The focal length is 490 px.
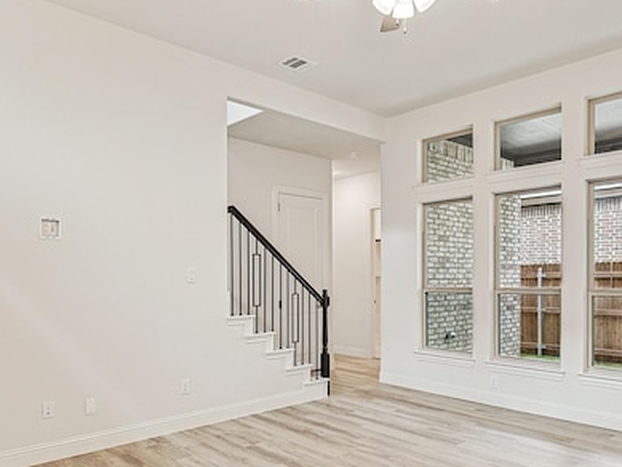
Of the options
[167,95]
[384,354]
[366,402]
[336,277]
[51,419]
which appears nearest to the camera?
[51,419]

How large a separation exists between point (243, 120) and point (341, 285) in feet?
12.2

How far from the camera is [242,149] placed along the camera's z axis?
6.27 m

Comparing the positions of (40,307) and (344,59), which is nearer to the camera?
(40,307)

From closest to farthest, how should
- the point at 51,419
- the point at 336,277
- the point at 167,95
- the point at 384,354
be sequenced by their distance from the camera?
the point at 51,419, the point at 167,95, the point at 384,354, the point at 336,277

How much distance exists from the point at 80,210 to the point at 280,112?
7.36 feet

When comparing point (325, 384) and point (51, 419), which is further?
point (325, 384)

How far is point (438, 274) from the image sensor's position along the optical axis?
5.70 meters

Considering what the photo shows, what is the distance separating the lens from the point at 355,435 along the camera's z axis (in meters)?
3.87

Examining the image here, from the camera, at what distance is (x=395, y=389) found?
5529mm

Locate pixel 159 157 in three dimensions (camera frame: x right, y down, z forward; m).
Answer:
(-1.26, -0.62, 4.09)

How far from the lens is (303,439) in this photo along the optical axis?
379 centimetres

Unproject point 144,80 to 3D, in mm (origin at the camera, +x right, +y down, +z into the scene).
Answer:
(-1345, -1221, 4046)

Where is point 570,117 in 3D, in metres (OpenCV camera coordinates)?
(2.33, -1.03, 4.59)

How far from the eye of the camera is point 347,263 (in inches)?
326

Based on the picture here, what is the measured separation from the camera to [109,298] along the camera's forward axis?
3.68 m

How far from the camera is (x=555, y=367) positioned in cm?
453

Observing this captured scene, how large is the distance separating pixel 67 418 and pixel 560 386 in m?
4.15

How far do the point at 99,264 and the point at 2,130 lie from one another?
43.1 inches

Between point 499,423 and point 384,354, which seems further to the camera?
point 384,354

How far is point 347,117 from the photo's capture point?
5.66 meters

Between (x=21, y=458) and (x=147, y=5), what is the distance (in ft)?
10.7

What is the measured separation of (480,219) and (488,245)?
278mm
